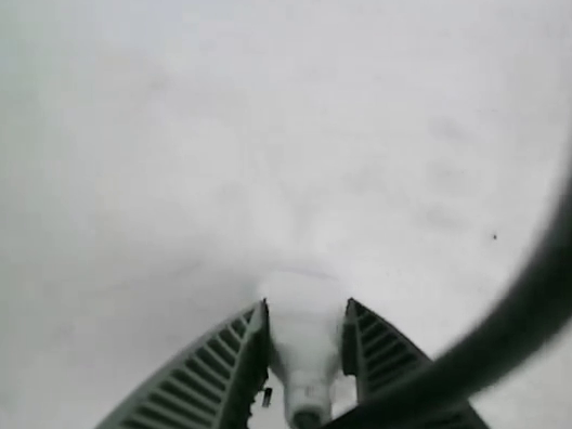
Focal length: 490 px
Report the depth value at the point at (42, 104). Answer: About 10.8 cm from the camera.
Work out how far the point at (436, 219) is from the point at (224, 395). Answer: My estimate is 6.4 cm.
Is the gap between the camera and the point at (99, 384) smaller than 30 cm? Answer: yes
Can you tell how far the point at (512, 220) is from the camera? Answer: It's roughly 11.7 cm from the lens.
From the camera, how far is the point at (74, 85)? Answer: That's 10.6 cm.
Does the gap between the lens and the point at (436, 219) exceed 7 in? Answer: no
